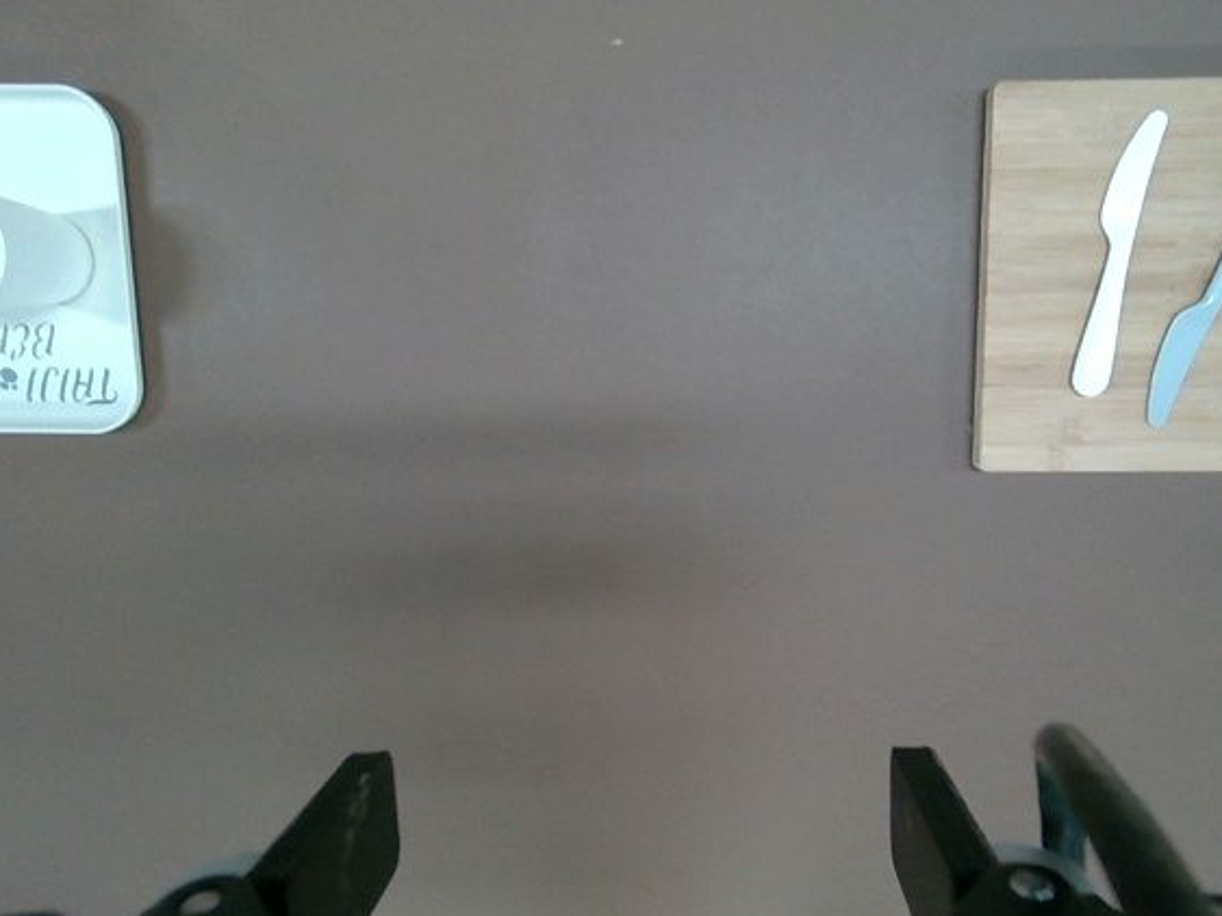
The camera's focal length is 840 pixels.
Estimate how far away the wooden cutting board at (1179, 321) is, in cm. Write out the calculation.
True size ≈ 23.9 cm
Edge pixels: (1179, 79), (1179, 469)
Size in the image = 469 - 79 = 390 px
Distance = focal length * true size / size in the image = 840 * 23.9 / 390 = 51.5 cm
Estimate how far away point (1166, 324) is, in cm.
52.1
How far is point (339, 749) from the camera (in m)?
0.596
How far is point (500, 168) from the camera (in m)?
0.530
